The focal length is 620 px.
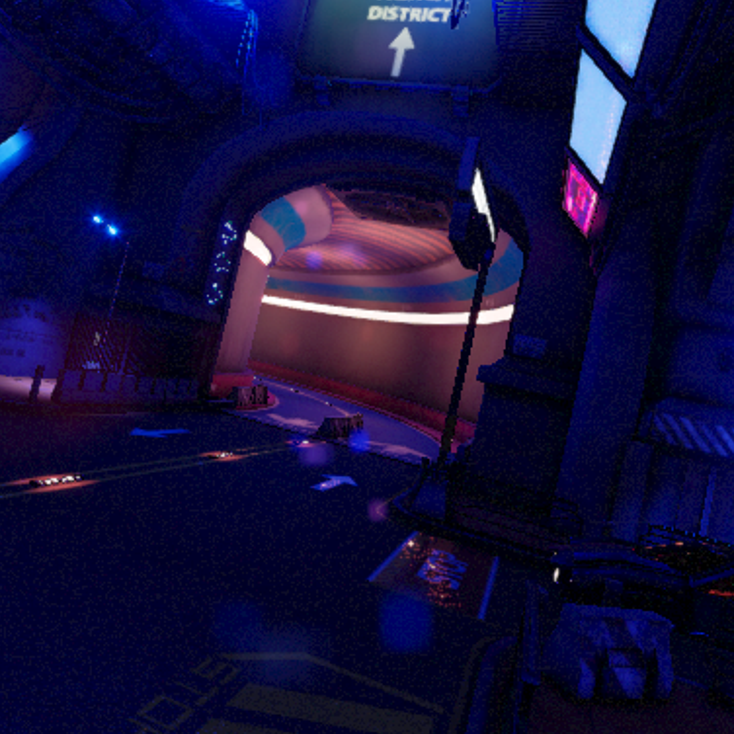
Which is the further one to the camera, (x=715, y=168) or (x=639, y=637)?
(x=715, y=168)

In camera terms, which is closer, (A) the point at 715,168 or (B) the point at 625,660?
(B) the point at 625,660

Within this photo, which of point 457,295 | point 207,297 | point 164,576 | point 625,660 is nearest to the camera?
point 625,660

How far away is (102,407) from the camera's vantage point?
1946 centimetres

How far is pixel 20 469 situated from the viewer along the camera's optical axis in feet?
37.4

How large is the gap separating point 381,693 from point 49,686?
324cm

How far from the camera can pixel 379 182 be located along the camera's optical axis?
27047 mm

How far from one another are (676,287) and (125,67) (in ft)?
57.9

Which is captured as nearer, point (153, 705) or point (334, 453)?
point (153, 705)

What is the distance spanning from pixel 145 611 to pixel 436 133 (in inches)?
749

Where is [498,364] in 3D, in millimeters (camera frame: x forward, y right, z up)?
(19994, 4106, 143)

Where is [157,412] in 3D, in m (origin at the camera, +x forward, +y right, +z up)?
(22.27, -7.62, -1.61)

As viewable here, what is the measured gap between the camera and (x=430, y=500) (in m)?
15.1

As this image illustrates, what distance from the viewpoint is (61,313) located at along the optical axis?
22975mm

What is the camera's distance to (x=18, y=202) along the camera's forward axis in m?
20.0

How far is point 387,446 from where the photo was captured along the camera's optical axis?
94.5 feet

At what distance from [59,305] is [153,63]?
943 centimetres

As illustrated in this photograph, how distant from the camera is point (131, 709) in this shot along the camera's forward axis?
5.37 metres

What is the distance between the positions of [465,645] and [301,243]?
1399 inches

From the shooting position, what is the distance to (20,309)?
2110cm

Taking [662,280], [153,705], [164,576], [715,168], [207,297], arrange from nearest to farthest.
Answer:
[153,705]
[164,576]
[715,168]
[662,280]
[207,297]

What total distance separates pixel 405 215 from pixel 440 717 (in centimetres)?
2699

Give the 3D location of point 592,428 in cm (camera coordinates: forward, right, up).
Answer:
(1679, 585, -156)
